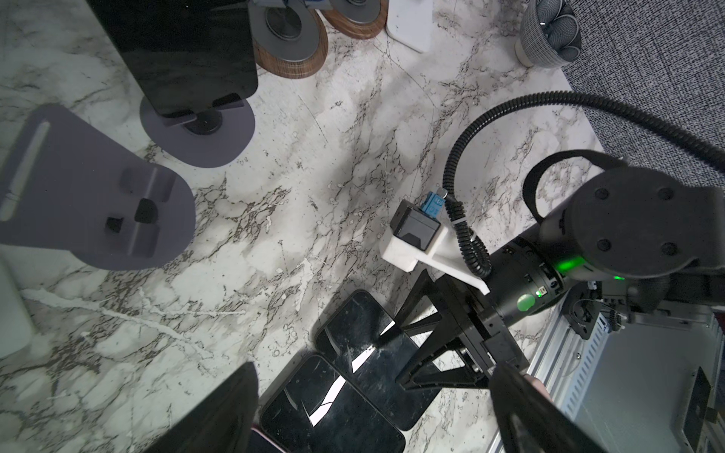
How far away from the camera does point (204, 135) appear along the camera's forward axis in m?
0.229

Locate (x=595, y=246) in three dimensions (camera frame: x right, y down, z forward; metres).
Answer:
(0.126, 0.007, 0.143)

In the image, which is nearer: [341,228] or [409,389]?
[409,389]

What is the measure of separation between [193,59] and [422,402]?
1.141ft

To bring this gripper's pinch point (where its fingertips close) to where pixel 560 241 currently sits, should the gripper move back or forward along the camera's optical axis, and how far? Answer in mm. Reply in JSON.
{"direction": "forward", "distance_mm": 75}

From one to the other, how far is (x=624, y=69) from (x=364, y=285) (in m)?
0.642

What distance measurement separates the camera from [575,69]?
21.11 inches

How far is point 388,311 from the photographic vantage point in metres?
0.287

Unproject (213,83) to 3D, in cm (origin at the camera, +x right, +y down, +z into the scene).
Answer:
(-11.2, -9.7, 17.6)

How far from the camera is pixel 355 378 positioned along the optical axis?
0.254 metres

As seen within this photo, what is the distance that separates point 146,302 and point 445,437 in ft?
1.093

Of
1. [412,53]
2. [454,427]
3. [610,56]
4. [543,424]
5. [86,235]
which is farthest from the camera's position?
[610,56]

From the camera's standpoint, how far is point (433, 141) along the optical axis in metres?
0.339

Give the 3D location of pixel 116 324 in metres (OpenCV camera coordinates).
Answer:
(-0.195, 0.065, 0.192)

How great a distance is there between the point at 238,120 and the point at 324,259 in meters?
0.151

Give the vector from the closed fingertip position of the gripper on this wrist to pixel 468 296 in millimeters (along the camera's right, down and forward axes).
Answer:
(79, -2, 114)

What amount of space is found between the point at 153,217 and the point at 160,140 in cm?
6.4

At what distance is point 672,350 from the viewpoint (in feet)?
1.798

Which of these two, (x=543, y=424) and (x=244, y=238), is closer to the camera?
(x=543, y=424)

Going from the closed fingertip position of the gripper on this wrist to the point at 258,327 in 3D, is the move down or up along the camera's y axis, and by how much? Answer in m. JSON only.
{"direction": "down", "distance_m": 0.031}

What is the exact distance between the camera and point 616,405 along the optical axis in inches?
17.47

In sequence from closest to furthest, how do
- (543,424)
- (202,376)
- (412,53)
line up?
(543,424), (202,376), (412,53)

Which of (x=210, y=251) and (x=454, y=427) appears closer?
(x=210, y=251)

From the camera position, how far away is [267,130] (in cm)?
25.3

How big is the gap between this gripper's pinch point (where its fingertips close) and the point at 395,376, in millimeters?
203

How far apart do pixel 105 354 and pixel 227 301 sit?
8.4cm

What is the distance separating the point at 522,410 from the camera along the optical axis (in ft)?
0.241
